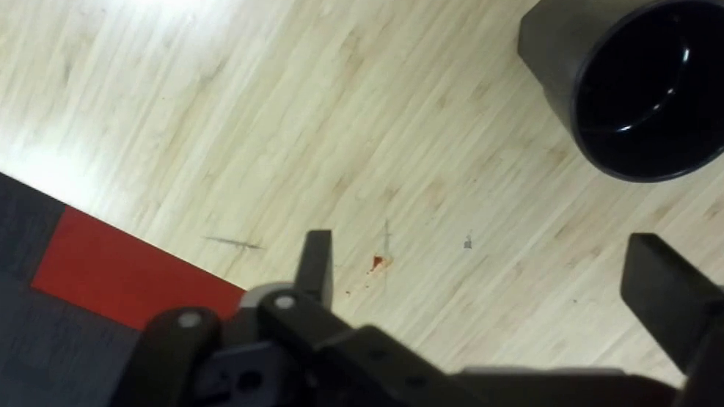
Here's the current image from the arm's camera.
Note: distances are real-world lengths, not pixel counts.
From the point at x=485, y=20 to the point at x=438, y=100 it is 5.8 cm.
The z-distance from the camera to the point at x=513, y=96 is 34.8 cm.
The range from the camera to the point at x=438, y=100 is 35.0 cm.
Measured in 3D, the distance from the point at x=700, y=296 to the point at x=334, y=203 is 28.3 cm.
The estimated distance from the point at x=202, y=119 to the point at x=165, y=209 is 7.7 cm.
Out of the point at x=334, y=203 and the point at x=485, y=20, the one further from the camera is the point at x=334, y=203.
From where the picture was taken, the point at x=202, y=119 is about 35.9 cm away.
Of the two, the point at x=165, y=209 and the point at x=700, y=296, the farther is the point at x=165, y=209.
